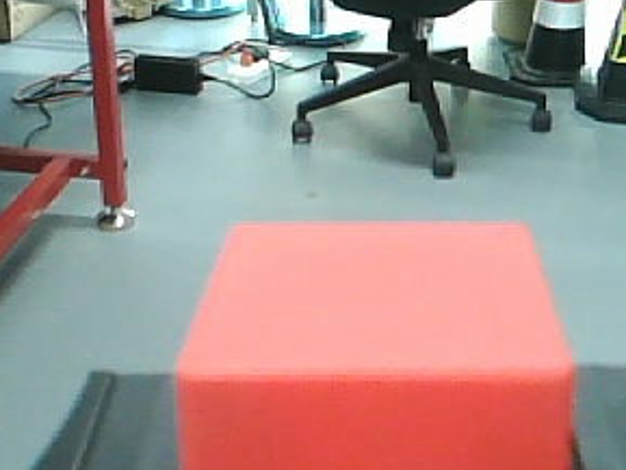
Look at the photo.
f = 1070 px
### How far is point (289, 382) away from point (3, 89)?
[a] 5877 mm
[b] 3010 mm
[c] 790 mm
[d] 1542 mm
b

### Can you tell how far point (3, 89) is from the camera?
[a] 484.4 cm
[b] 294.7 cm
b

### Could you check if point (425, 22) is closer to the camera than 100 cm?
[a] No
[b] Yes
a

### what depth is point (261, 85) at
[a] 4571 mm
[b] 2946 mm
b

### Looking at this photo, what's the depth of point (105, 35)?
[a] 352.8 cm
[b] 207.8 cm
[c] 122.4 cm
b

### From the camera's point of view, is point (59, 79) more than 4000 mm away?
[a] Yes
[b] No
b

